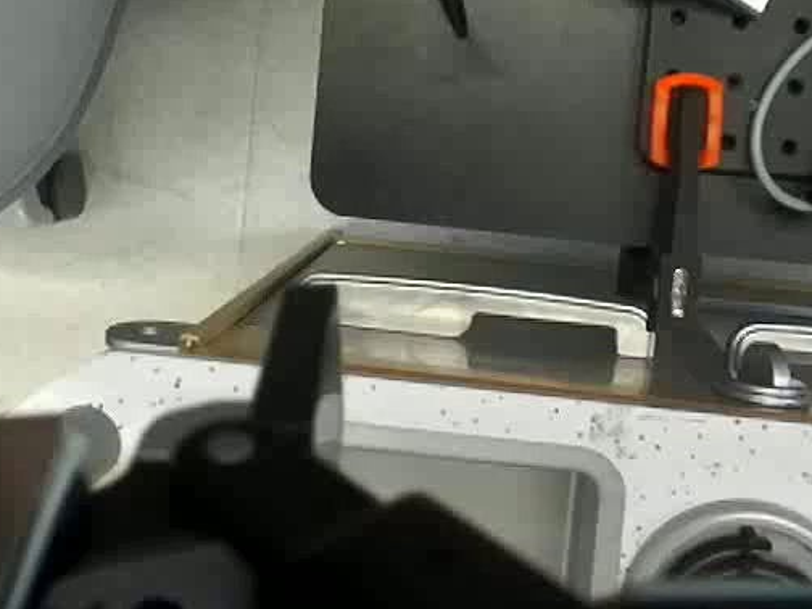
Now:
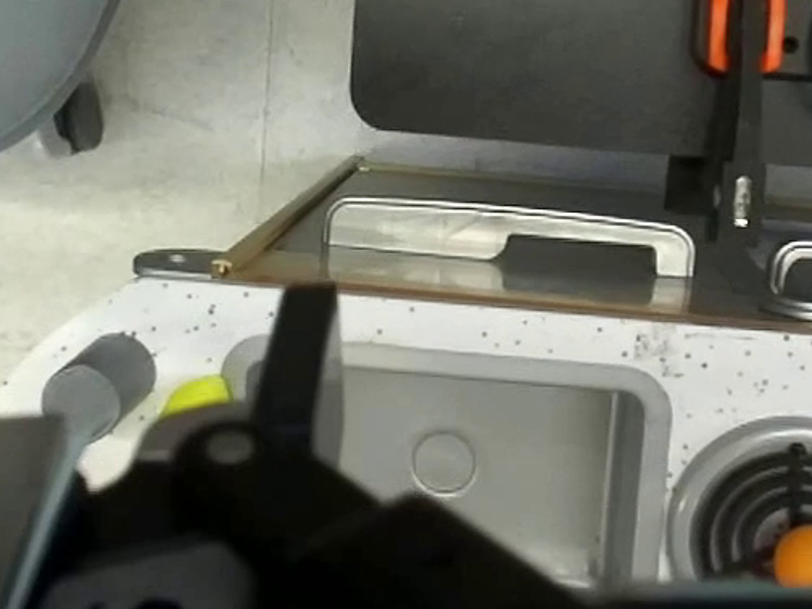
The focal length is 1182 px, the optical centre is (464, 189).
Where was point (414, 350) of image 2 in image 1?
[376, 427]
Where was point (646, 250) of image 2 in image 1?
[608, 331]
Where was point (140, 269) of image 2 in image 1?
[112, 341]
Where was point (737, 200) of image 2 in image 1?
[674, 291]
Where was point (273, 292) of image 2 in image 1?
[238, 365]
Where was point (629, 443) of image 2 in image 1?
[585, 524]
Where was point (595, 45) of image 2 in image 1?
[544, 139]
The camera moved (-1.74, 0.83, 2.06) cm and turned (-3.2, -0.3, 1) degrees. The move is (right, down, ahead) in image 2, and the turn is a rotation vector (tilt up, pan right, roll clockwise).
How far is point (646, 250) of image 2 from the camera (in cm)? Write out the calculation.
Same point in image 1: (608, 331)
Lens distortion: small
Corrected for the turn = (608, 331) rotated by (3.2, 0.3, -1) degrees = (615, 262)
Shift in x = 615 − 646 = -31 px
Pixels from centre = 615 − 464 = 151 px
Depth = (focal length × move right − pixels from centre × move ahead) ÷ shift = (1182 × (-1.74) − 151 × 2.06) ÷ (-31) = (-2056.68 − 311.06) ÷ (-31) = -2367.74 ÷ (-31) = 76.4 cm
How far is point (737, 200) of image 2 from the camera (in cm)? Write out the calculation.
Same point in image 1: (674, 291)
Lens distortion: small
Corrected for the turn = (674, 291) rotated by (3.2, 0.3, -1) degrees = (681, 221)
Shift in x = 681 − 737 = -56 px
Pixels from centre = 681 − 464 = 217 px
Depth = (focal length × move right − pixels from centre × move ahead) ÷ shift = (1182 × (-1.74) − 217 × 2.06) ÷ (-56) = (-2056.68 − 447.02) ÷ (-56) = -2503.7 ÷ (-56) = 44.7 cm
